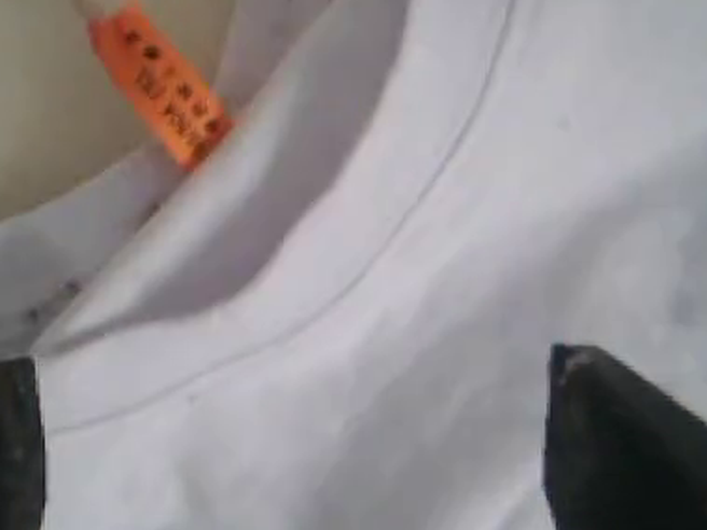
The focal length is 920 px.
need distance the orange tag at (159, 88) to the collar at (471, 49)
Measure in cm. Digits only.
6.4

the depth at the orange tag at (159, 88) in cm? Digits only.
17.5

Give an estimate of the distance between pixel (92, 389) and pixel (127, 230). Measure in cm. Digits only.
3.4

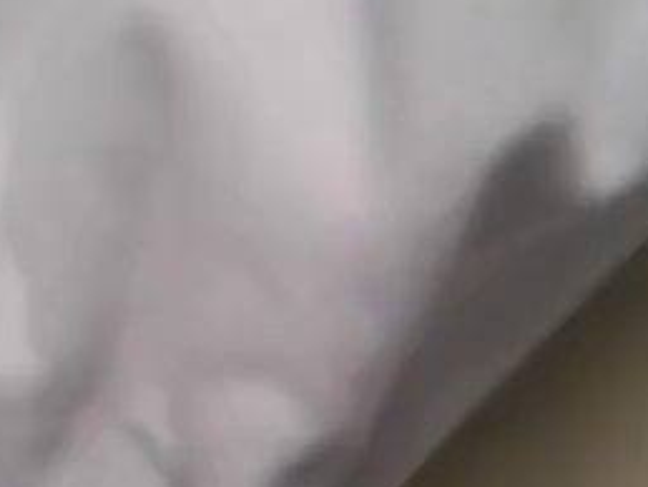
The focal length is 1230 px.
need distance pixel (578, 129) to pixel (229, 26)
Measure in cm. Digits only.
3.7

the depth at pixel (573, 146) in cm? Digits only.
11.9

Give an estimate of the distance between pixel (413, 41) and pixel (556, 417). Measure in cm. Digits only.
4.2

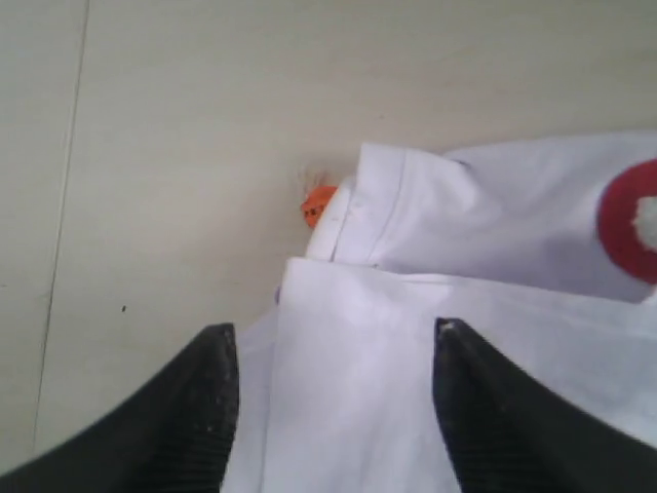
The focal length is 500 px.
need distance pixel (149, 451) to the small orange tag at (319, 206)
Measure in cm. Digits only.
18.7

the depth at pixel (113, 461) in cm? Digits only.
6.6

Give an estimate of the distance between pixel (113, 461) and pixel (469, 64). Measure in cm. Digits only.
21.1

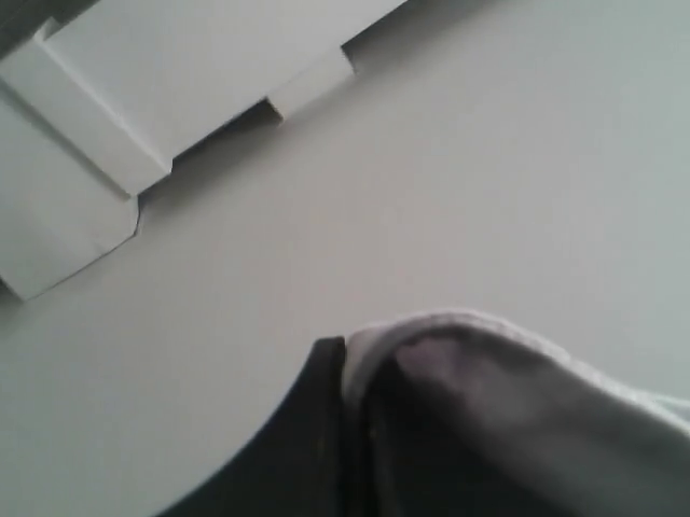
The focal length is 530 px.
need distance pixel (403, 469) to pixel (441, 499)
Measure in cm. Digits only.
0.8

the depth at pixel (441, 499) in cm? Digits only.
6.0

Give an estimate of the distance between pixel (474, 490) and pixel (325, 457). Measure in cm. Digits only.
2.0

